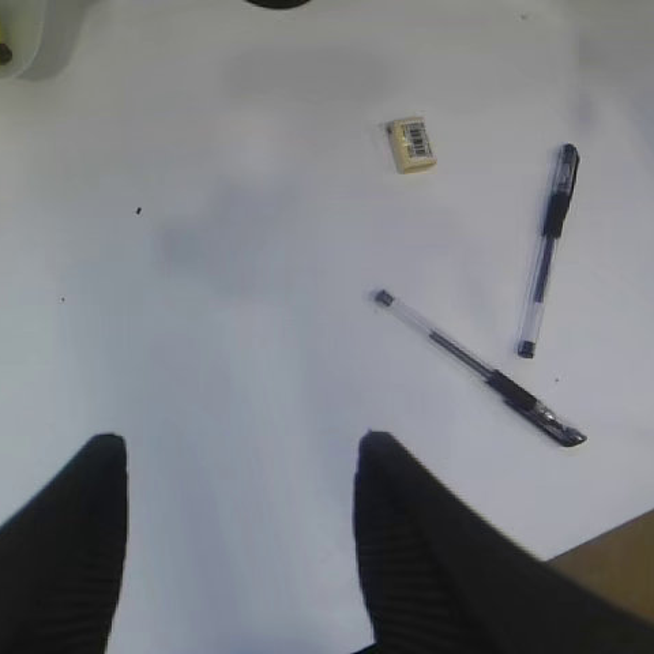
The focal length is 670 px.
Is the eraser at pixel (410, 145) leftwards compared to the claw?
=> no
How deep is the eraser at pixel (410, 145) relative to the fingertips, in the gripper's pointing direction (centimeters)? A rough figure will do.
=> 32 cm
